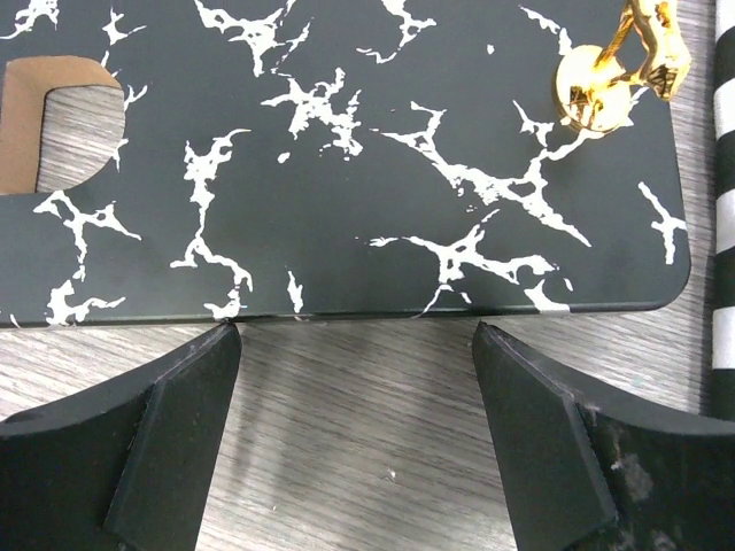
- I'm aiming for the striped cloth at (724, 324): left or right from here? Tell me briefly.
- The striped cloth at (724, 324) is positioned to the gripper's right.
